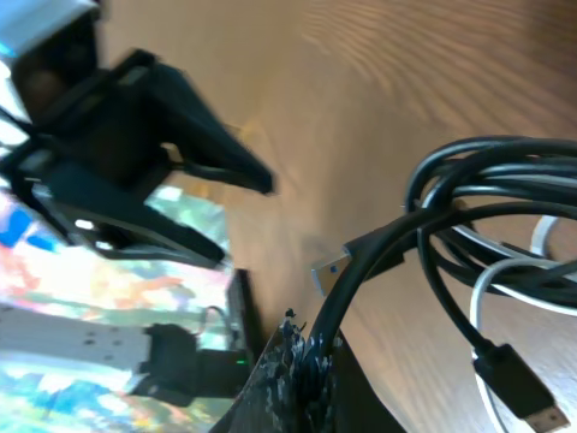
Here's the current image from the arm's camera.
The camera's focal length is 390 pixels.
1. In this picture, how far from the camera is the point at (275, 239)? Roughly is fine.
0.62m
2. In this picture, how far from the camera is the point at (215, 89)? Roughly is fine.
0.88m
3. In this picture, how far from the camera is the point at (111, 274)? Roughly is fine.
1.11m
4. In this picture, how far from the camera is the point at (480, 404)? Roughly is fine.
0.25m
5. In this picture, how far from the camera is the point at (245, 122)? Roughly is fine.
0.94m
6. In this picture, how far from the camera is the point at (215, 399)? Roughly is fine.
0.50m
